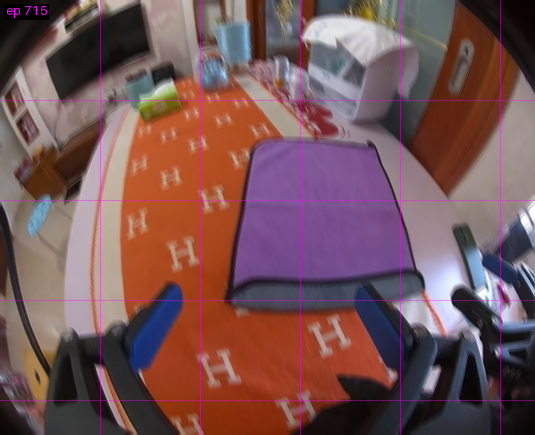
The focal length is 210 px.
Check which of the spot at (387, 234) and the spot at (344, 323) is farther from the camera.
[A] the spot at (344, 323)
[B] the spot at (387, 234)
[B] the spot at (387, 234)
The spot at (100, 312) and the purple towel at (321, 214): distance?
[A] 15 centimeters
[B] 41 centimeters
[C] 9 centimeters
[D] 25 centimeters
[B] 41 centimeters
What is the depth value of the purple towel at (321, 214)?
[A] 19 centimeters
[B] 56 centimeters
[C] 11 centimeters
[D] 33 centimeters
[D] 33 centimeters
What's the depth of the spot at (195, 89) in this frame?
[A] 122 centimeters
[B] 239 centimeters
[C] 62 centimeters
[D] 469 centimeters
[C] 62 centimeters
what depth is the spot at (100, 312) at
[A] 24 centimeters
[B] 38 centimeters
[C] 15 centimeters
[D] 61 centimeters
[A] 24 centimeters
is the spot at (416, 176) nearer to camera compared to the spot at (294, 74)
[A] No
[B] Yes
[B] Yes
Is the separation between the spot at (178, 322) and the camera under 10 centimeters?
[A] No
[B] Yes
[A] No
